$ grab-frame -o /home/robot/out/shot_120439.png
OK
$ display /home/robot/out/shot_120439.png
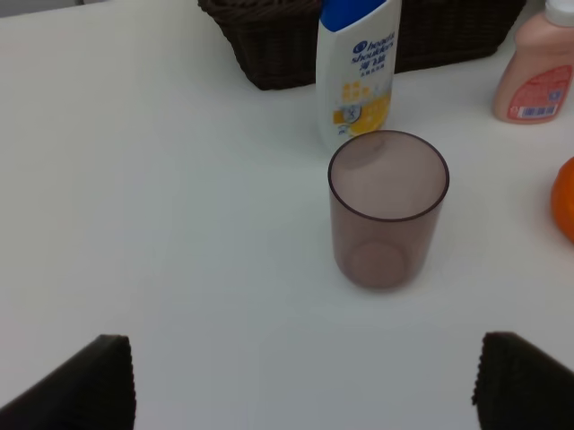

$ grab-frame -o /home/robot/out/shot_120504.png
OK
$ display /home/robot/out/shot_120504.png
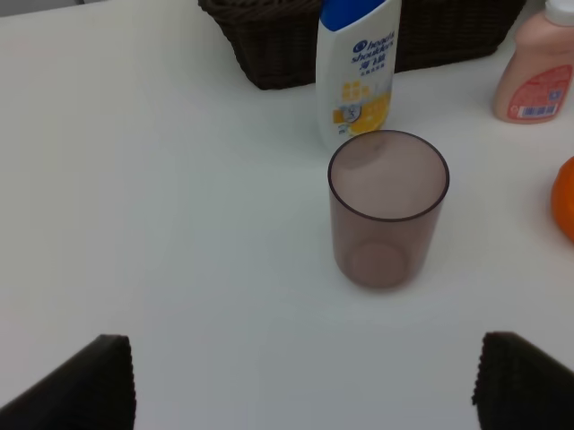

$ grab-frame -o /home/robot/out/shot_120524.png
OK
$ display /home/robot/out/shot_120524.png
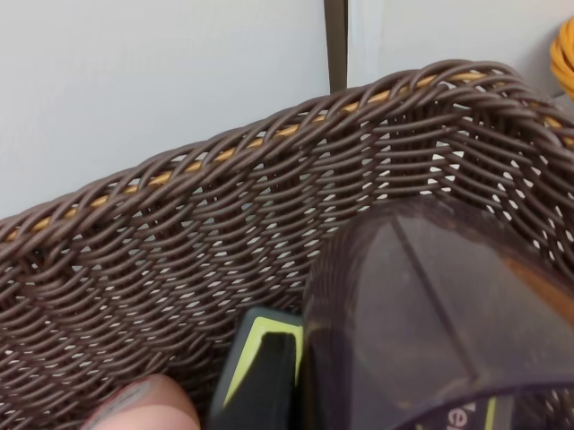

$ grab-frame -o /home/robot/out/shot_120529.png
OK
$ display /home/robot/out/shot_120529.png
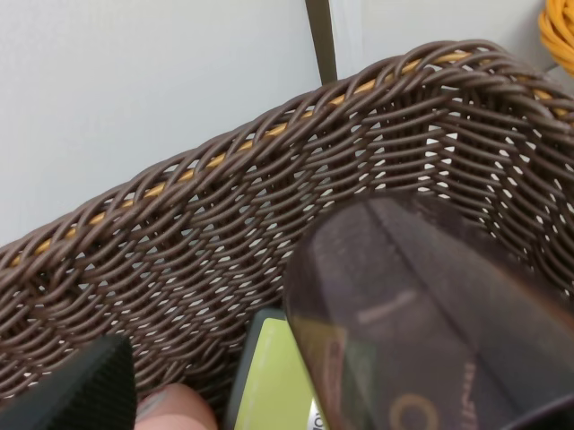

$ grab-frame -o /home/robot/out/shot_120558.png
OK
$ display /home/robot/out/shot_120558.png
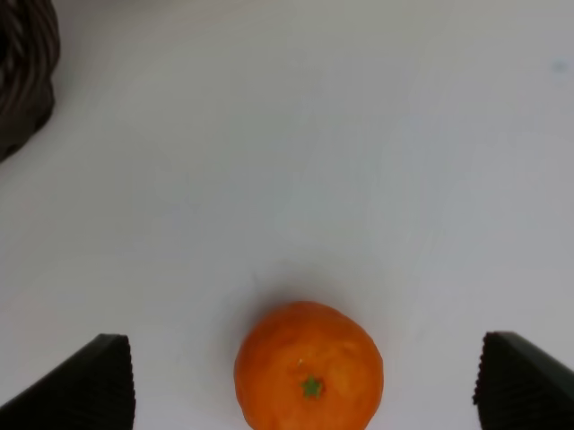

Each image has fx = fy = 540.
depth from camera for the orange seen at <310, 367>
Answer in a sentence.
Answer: The picture puts the orange seen at <310, 367> at a depth of 0.245 m.
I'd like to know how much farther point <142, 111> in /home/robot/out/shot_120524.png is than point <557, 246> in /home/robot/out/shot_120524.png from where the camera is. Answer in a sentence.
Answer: Relative to point <557, 246> in /home/robot/out/shot_120524.png, point <142, 111> in /home/robot/out/shot_120524.png is further back by 0.044 m.
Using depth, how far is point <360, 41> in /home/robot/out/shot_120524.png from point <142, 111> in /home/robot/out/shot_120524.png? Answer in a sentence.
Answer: The distance of point <360, 41> in /home/robot/out/shot_120524.png from point <142, 111> in /home/robot/out/shot_120524.png is about 0.098 m.
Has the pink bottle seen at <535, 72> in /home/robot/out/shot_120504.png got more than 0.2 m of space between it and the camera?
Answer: yes
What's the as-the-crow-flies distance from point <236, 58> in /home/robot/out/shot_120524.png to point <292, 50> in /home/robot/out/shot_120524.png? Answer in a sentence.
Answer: The actual distance between point <236, 58> in /home/robot/out/shot_120524.png and point <292, 50> in /home/robot/out/shot_120524.png is close to 0.025 m.
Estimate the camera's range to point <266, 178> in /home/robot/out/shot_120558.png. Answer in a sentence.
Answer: As far as I can tell, point <266, 178> in /home/robot/out/shot_120558.png is 0.300 m from the camera.
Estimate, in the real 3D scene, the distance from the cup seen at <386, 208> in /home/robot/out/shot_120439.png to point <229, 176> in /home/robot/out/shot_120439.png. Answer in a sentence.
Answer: The distance separating the cup seen at <386, 208> in /home/robot/out/shot_120439.png and point <229, 176> in /home/robot/out/shot_120439.png is roughly 0.148 m.
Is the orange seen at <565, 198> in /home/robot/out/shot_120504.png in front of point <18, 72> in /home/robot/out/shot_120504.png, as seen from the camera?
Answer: yes
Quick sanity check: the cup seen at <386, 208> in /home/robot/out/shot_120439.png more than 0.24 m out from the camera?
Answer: yes
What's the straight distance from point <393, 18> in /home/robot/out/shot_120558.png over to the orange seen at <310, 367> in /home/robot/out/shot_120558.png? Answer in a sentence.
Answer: The distance of point <393, 18> in /home/robot/out/shot_120558.png from the orange seen at <310, 367> in /home/robot/out/shot_120558.png is about 0.197 m.
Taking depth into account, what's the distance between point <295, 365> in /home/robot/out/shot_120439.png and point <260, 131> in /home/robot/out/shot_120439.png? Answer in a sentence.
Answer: The direct distance between point <295, 365> in /home/robot/out/shot_120439.png and point <260, 131> in /home/robot/out/shot_120439.png works out to 0.217 m.
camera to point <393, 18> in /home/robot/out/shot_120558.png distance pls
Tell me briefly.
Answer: Point <393, 18> in /home/robot/out/shot_120558.png is at a depth of 0.310 m.
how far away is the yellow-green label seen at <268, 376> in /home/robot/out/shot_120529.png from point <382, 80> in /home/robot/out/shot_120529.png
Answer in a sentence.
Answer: distance from point <382, 80> in /home/robot/out/shot_120529.png to the yellow-green label seen at <268, 376> in /home/robot/out/shot_120529.png is roughly 0.109 m
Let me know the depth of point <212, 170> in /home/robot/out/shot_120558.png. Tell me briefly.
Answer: The depth of point <212, 170> in /home/robot/out/shot_120558.png is 0.298 m.
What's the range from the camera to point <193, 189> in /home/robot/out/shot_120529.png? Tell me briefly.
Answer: From the lens, point <193, 189> in /home/robot/out/shot_120529.png is about 0.184 m away.
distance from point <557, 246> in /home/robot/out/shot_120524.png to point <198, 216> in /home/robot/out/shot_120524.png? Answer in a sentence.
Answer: The straight-line distance between point <557, 246> in /home/robot/out/shot_120524.png and point <198, 216> in /home/robot/out/shot_120524.png is 0.125 m.
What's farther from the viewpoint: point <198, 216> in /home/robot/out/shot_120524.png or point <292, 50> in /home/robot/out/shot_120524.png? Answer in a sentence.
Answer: Ranking point <198, 216> in /home/robot/out/shot_120524.png and point <292, 50> in /home/robot/out/shot_120524.png by depth, the farther comes out as point <292, 50> in /home/robot/out/shot_120524.png.
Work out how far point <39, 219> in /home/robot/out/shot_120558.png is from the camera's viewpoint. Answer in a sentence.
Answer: Relative to the camera, point <39, 219> in /home/robot/out/shot_120558.png sits at a depth of 0.289 m.
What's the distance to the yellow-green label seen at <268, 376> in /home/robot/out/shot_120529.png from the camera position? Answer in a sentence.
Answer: The estimated depth of the yellow-green label seen at <268, 376> in /home/robot/out/shot_120529.png from the camera is 0.192 m.
